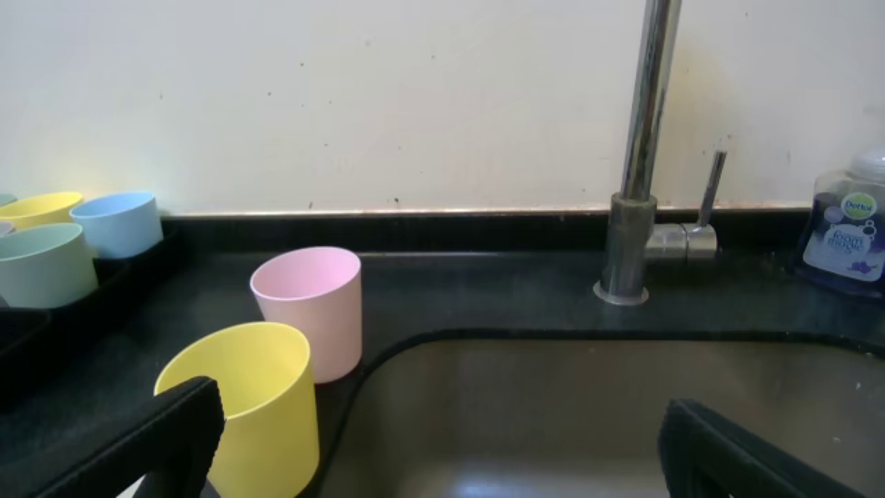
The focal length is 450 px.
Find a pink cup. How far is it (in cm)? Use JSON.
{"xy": [306, 284], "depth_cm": 35.8}
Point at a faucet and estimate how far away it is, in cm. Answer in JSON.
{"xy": [640, 241], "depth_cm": 40.0}
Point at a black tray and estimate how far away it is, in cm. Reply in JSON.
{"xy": [47, 336], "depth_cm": 35.8}
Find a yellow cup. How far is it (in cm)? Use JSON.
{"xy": [253, 354], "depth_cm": 27.2}
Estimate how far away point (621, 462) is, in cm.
27.9
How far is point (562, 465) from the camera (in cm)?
27.9
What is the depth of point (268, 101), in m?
0.47
